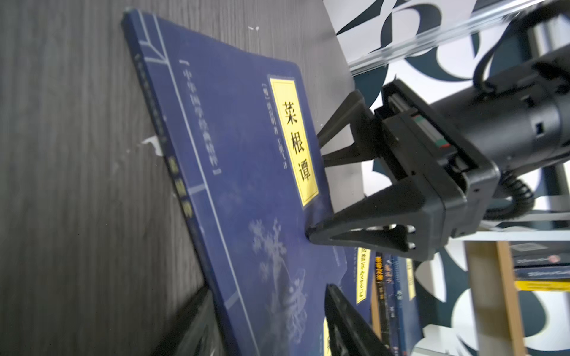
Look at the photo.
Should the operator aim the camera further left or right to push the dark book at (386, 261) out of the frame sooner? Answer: left
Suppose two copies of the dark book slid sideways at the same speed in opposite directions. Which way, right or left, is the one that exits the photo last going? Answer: left
